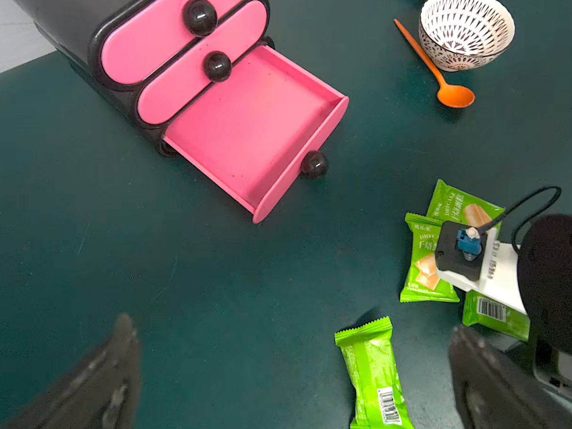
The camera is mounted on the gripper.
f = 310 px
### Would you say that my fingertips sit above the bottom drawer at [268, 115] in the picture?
No.

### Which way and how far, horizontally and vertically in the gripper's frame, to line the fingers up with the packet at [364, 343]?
You'd move 6.0 centimeters right and 16.7 centimeters down.

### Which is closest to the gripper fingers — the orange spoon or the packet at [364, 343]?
The packet is nearest.

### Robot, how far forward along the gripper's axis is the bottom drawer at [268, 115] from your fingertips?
It's 30.9 centimeters.

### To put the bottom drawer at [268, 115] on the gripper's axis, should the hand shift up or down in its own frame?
It's down.

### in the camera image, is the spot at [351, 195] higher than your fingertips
Yes.

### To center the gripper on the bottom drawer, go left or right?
For the bottom drawer, it's left.

